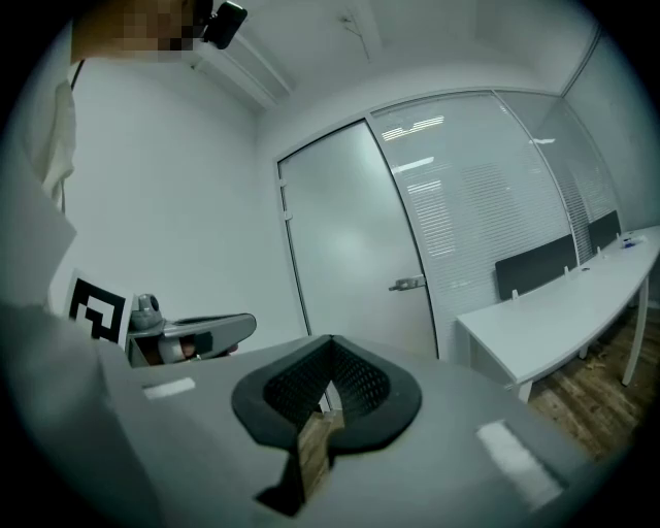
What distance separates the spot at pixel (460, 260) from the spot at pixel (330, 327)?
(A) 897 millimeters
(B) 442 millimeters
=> (A) 897 millimeters
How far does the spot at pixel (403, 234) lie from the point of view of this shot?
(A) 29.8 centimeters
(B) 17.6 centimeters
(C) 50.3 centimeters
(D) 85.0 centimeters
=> (D) 85.0 centimeters
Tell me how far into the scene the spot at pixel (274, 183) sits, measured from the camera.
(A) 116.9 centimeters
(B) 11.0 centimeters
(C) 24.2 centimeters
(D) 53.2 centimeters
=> (A) 116.9 centimeters
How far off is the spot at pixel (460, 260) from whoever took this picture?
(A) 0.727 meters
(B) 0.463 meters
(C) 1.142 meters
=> (A) 0.727 meters
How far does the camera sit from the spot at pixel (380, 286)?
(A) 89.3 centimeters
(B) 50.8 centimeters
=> (A) 89.3 centimeters
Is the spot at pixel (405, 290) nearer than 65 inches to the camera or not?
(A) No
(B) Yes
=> (B) Yes
